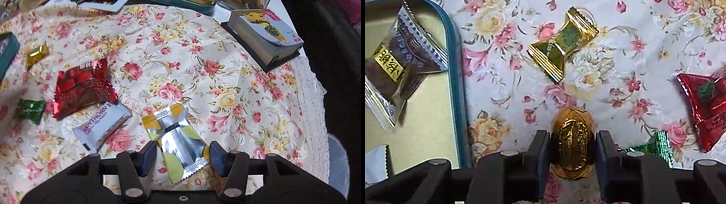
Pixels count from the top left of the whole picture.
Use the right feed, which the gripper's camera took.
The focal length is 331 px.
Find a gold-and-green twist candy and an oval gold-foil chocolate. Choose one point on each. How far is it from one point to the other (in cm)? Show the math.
Gold-and-green twist candy: pixel (564, 50), depth ~ 24.3 cm
Oval gold-foil chocolate: pixel (572, 143), depth ~ 14.2 cm
Offset across the image ~ 4.5 cm
Depth offset = 24.3 - 14.2 = 10.1 cm
Total distance = sqrt(offset across the image**2 + depth offset**2) = sqrt(4.5**2 + 10.1**2) = 11.1 cm
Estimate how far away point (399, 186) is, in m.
0.078
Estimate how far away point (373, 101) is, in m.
0.219
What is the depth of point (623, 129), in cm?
25.3
